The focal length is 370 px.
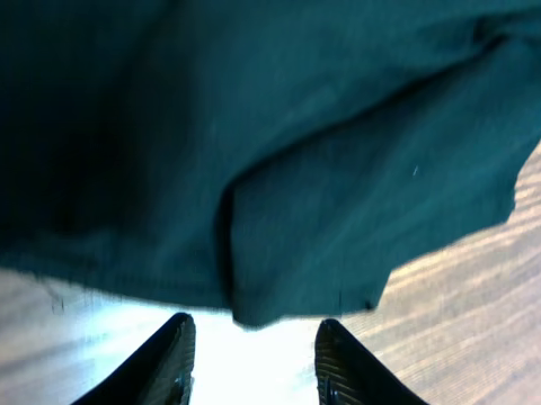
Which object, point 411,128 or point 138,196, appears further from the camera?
point 411,128

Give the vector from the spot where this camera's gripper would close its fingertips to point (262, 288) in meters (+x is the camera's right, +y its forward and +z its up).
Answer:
(0.001, 0.038, 0.003)

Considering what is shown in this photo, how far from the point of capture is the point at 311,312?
158mm

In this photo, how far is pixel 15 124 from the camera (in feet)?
0.34

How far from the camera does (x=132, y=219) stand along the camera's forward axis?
0.12 m

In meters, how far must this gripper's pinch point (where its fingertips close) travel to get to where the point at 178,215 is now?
0.05

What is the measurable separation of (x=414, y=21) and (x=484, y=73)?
0.130 ft

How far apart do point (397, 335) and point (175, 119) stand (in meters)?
0.16

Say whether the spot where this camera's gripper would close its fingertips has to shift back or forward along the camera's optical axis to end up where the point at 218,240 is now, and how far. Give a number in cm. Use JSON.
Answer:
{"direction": "forward", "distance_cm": 3.7}

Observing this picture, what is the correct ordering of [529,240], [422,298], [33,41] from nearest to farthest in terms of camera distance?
1. [33,41]
2. [422,298]
3. [529,240]

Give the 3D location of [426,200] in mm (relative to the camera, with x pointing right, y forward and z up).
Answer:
(66, 156, 1)

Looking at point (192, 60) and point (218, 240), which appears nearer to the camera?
point (192, 60)

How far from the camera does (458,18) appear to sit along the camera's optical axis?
150mm

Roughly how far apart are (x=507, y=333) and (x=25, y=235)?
0.28m

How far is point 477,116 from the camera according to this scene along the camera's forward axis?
15.2cm

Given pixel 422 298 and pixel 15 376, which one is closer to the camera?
pixel 15 376

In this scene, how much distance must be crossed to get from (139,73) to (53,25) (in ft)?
0.09

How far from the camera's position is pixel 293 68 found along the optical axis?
12.3 centimetres

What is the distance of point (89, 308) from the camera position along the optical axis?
12.8 centimetres

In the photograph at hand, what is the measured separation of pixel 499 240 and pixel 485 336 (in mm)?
67

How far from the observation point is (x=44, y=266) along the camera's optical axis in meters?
0.12

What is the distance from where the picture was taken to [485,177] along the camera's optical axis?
173 mm

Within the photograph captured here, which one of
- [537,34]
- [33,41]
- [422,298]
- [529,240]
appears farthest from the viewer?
[529,240]

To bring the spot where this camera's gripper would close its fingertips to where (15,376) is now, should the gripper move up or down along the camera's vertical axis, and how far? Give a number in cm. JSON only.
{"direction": "down", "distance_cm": 2.7}

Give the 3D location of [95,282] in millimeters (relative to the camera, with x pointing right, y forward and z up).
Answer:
(-60, 122, -27)

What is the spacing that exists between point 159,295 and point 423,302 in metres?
0.14

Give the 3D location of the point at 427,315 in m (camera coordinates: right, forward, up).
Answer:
(0.087, 0.205, -0.063)
